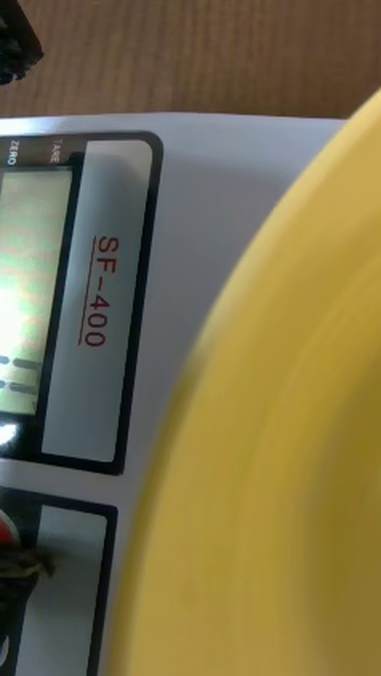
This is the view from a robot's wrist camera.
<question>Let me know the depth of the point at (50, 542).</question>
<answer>3.8 in.</answer>
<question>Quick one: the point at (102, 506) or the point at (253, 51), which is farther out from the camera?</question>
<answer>The point at (253, 51).</answer>
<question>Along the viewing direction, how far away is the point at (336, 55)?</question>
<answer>4.9 in.</answer>
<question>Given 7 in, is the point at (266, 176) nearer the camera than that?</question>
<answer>Yep.</answer>
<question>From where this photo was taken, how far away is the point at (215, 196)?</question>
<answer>4.0 in.</answer>
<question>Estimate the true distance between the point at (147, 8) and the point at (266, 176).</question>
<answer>2.8 in.</answer>
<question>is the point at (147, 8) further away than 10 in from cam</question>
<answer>Nope.</answer>
